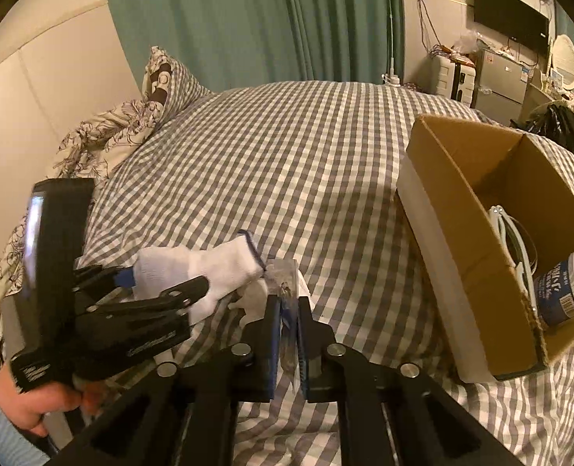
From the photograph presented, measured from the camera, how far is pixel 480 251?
0.114 metres

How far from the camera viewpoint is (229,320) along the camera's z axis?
0.225 meters

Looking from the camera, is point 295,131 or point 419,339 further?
point 295,131

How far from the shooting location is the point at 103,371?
78mm

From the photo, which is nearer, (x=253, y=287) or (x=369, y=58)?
(x=253, y=287)

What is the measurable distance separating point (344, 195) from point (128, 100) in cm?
76.8

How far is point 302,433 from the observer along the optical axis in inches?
5.09

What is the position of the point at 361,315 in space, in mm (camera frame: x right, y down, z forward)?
(64, 70, 191)

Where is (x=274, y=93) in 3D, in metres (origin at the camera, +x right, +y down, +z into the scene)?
(-0.029, -0.323, 0.490)

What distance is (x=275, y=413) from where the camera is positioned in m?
0.161

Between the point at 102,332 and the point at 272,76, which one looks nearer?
the point at 102,332

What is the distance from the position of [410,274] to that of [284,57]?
6.334ft

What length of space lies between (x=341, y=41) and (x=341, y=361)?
7.214 feet

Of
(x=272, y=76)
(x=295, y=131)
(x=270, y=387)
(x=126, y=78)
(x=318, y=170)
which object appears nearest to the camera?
(x=270, y=387)

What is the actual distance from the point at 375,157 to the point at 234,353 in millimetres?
307

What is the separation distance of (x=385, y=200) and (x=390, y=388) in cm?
23.4

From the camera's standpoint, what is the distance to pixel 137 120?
398mm

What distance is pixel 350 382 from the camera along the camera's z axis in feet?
0.196

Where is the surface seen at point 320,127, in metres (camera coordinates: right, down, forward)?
(0.055, -0.174, 0.368)

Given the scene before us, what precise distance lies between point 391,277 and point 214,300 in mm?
165

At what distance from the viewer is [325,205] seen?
0.933 ft

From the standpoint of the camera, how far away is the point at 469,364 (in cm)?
11.7

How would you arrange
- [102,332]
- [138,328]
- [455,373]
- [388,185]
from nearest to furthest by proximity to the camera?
[102,332] < [138,328] < [455,373] < [388,185]
